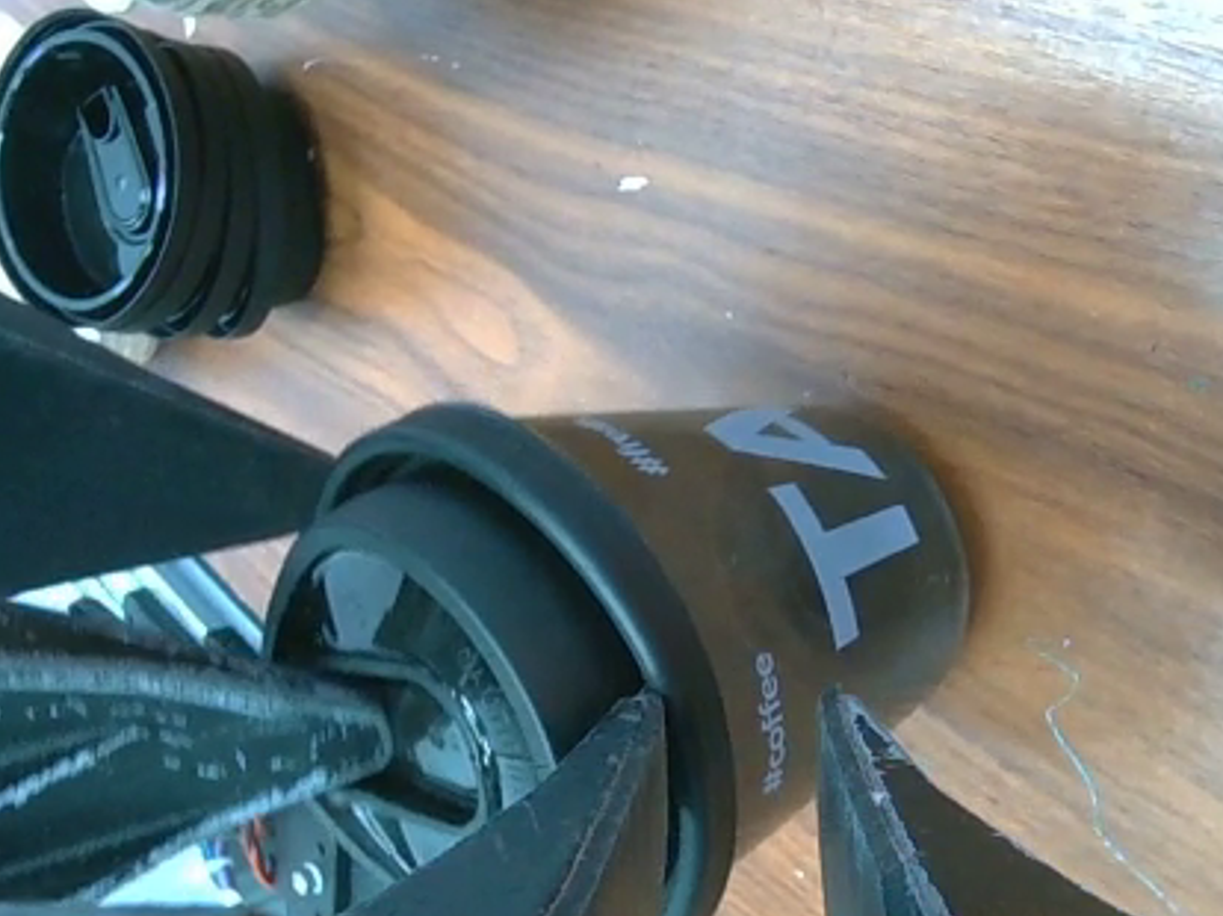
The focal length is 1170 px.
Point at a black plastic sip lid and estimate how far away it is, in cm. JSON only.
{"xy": [146, 175], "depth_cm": 34.3}
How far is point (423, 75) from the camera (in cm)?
31.0
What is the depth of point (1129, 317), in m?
0.192
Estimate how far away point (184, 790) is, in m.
0.167
